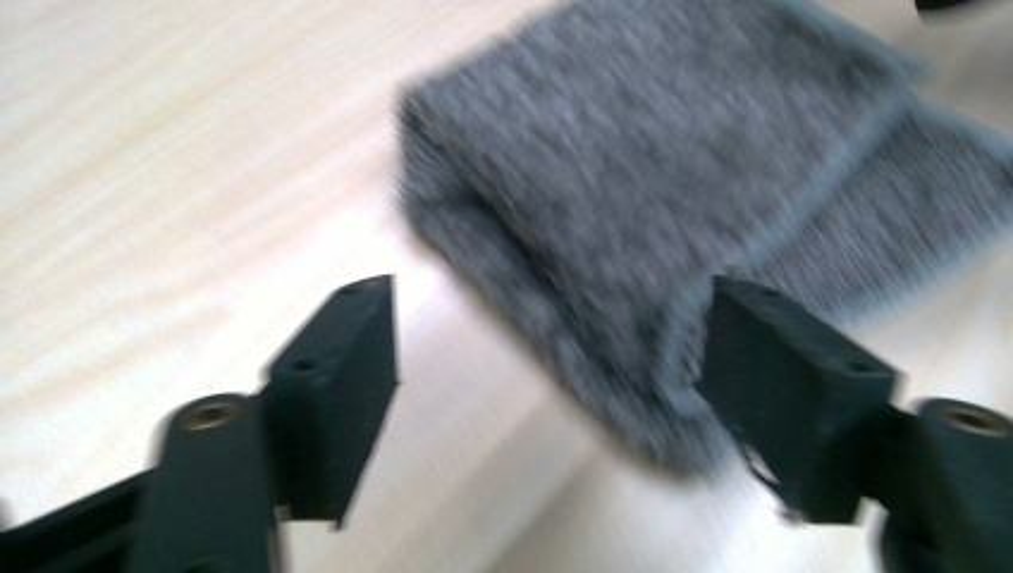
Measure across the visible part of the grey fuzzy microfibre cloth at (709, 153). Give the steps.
Physical size: about 14.6 cm
Endpoints: (512, 319), (855, 32)
Size in the image = sqrt((855 - 512)^2 + (319 - 32)^2) = 447 px
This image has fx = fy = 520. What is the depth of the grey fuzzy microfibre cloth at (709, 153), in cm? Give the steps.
Distance from the camera = focal length * physical size / size in the image = 520 * 14.6 / 447 = 17.0 cm
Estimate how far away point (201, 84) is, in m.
0.202
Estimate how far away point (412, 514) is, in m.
0.130
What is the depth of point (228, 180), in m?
0.180
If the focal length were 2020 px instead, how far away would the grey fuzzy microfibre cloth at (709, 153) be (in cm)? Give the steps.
Distance from the camera = focal length * physical size / size in the image = 2020 * 14.6 / 447 = 66.0 cm
